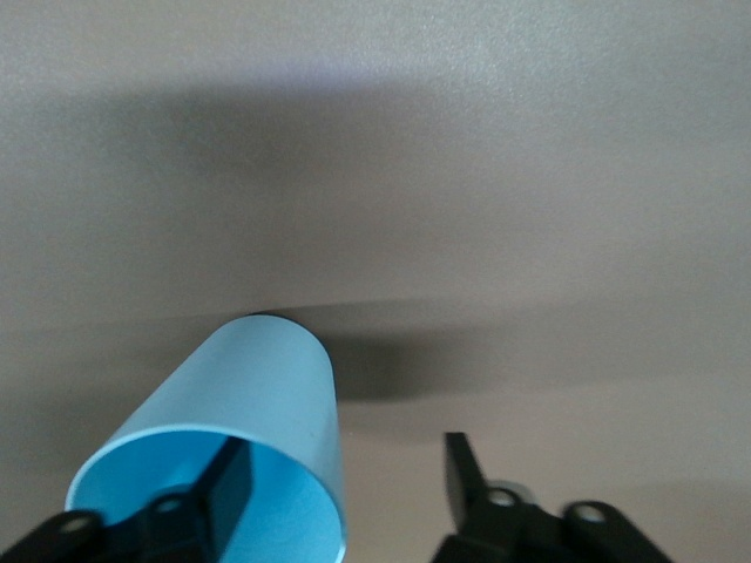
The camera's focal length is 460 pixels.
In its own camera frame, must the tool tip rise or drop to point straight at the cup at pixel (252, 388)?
up
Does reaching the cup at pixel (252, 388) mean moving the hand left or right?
left
